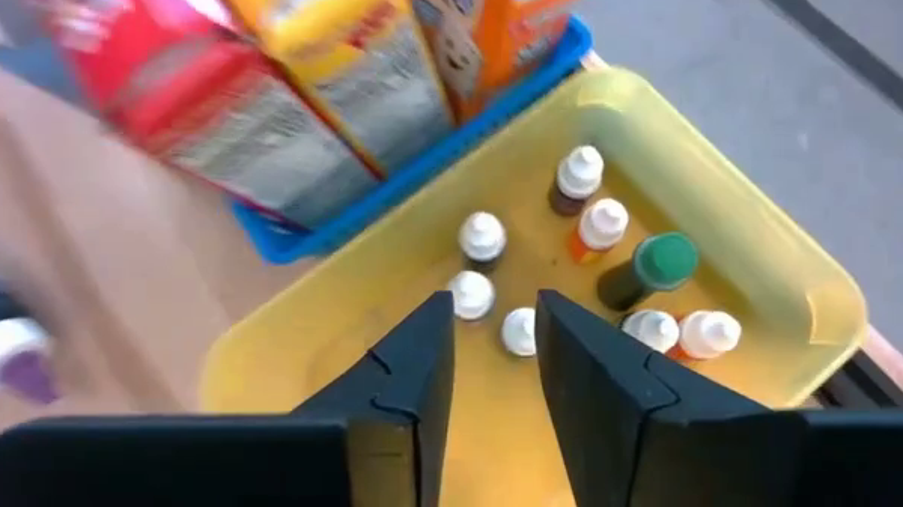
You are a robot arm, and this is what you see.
to reach the yellow bin at (762, 251) do the jaws go right?
Answer: yes
How far must you still advance to be level with the yellow bin at (762, 251), in centimeters?
Answer: approximately 6.1 cm
